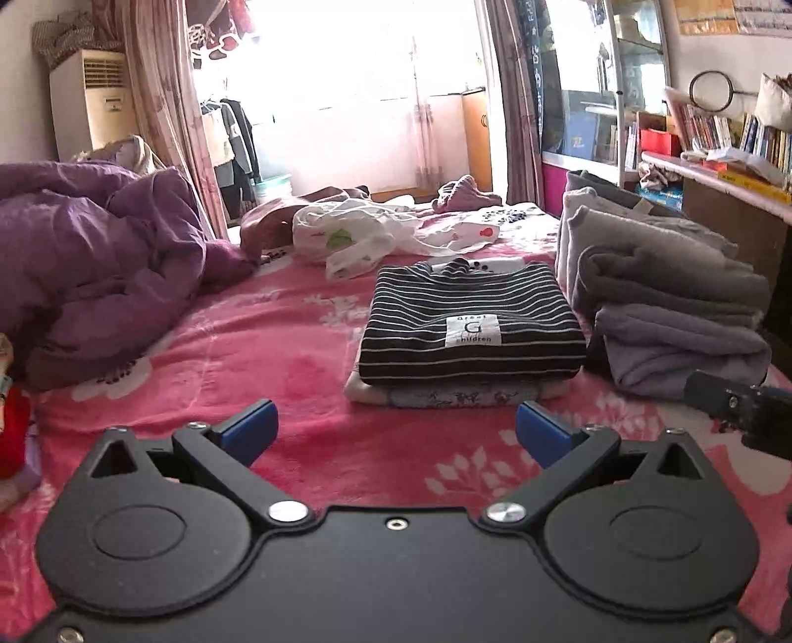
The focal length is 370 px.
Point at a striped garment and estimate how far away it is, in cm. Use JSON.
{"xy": [458, 322], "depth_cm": 33.6}
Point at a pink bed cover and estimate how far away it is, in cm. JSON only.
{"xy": [281, 336], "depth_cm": 49.3}
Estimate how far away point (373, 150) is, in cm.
308.6
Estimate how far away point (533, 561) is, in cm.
4.7
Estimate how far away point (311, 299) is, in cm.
57.3
